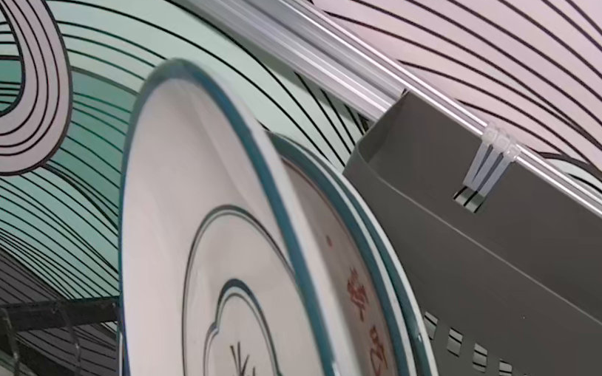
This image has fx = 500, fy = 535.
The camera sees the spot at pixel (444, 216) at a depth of 29.9 cm.
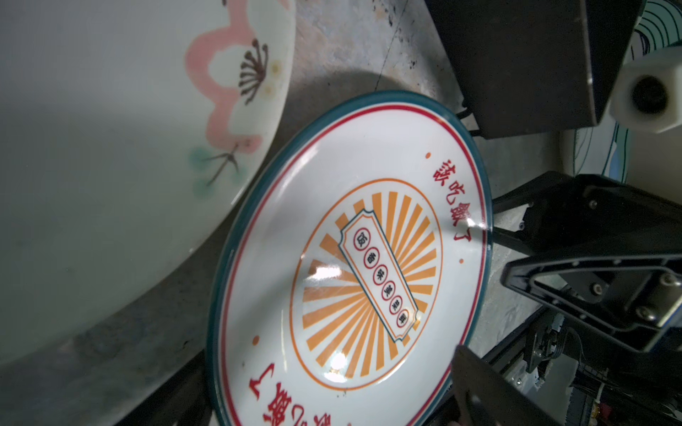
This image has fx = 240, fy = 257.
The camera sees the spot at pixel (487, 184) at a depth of 16.8 cm.
